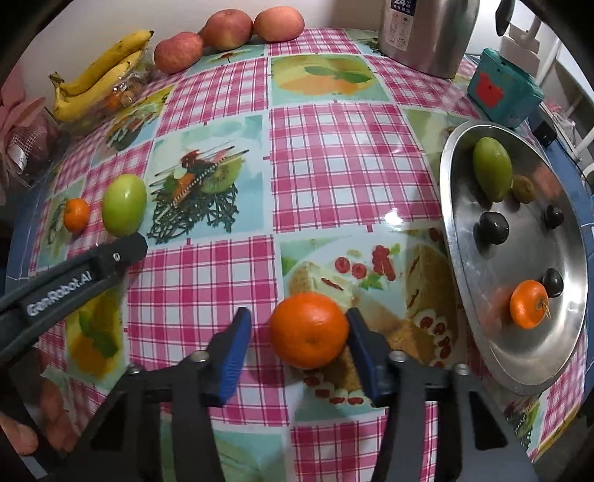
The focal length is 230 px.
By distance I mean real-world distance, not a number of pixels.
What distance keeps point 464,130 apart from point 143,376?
241mm

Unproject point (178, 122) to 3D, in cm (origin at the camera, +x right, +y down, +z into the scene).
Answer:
(-12.2, -13.7, 18.3)

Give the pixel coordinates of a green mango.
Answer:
(492, 173)

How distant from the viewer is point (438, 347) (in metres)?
0.117

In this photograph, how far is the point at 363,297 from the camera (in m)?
0.130

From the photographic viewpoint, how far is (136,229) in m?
0.150

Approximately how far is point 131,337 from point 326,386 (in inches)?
5.72

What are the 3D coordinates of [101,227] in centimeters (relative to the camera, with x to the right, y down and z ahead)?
(-19.1, -2.8, 16.2)

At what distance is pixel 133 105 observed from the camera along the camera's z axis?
0.701 ft

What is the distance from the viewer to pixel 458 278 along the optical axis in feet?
0.316

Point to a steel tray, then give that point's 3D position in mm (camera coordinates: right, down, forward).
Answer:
(460, 259), at (88, 2, 98)

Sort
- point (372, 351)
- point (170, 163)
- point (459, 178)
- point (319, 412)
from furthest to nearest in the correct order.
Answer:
point (170, 163) → point (459, 178) → point (319, 412) → point (372, 351)

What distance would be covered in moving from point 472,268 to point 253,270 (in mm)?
151

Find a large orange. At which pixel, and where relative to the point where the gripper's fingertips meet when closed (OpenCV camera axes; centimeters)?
[309,330], offset (0.4, -0.3, -3.3)

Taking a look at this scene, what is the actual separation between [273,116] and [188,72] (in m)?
0.200

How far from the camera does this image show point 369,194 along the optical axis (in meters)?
0.146

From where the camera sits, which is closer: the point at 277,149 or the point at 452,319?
the point at 452,319

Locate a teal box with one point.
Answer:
[502, 91]

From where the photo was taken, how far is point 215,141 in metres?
0.170

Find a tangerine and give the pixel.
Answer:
[529,303]

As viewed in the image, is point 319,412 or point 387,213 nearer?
point 319,412

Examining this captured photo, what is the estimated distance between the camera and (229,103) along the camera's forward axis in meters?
0.182
